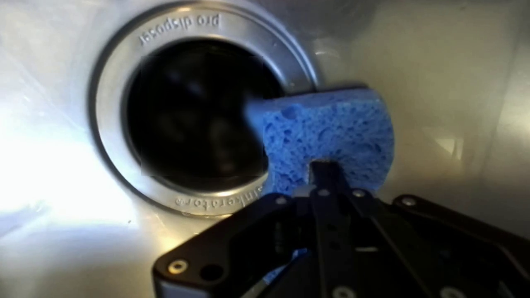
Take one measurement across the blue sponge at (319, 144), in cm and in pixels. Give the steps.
True size: about 6.6 cm
Edges: (266, 151), (394, 136)
Size in pixels = sqrt((394 - 266)^2 + (151 - 136)^2) = 129 px
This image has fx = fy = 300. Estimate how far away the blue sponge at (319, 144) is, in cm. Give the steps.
Depth = focal length * true size / size in pixels = 300 * 6.6 / 129 = 15.3 cm
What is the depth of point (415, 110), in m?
0.169
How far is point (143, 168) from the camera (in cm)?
17.0
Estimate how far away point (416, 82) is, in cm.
16.3
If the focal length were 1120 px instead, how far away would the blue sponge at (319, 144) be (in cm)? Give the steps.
Depth = focal length * true size / size in pixels = 1120 * 6.6 / 129 = 57.3 cm
